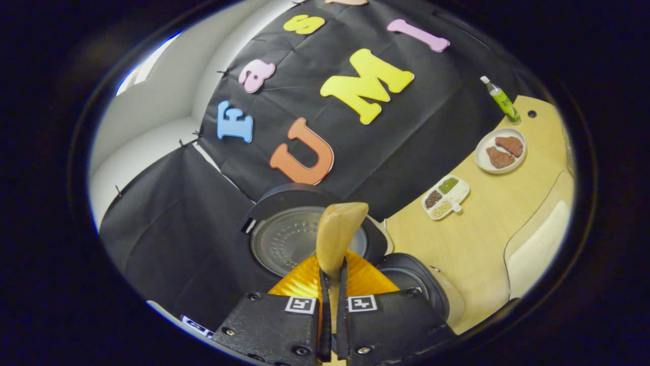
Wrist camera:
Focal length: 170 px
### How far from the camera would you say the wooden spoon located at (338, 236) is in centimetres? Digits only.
10.8

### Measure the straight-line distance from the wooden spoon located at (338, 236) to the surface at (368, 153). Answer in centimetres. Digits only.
63.7

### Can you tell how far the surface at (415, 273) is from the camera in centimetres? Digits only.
18.9

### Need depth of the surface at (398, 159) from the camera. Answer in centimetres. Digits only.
65.5

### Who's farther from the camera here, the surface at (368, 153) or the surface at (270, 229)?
surface at (368, 153)

